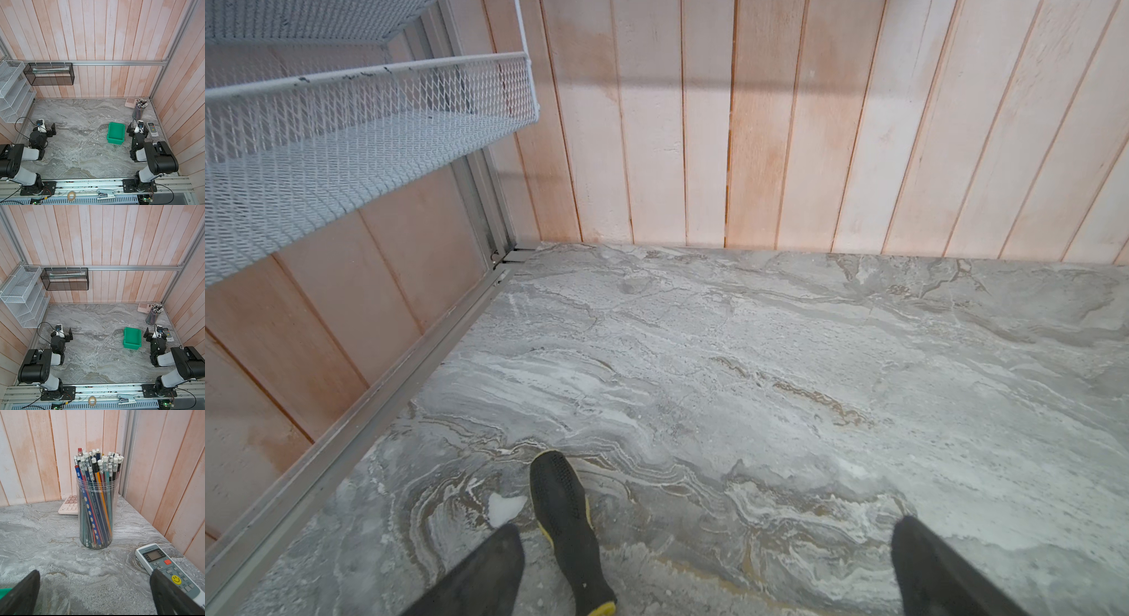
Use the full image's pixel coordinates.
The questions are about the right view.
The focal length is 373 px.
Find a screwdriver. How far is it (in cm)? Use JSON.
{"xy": [568, 537], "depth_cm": 17.9}
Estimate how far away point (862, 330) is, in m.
0.331
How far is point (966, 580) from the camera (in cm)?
7.0
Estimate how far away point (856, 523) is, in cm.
20.4
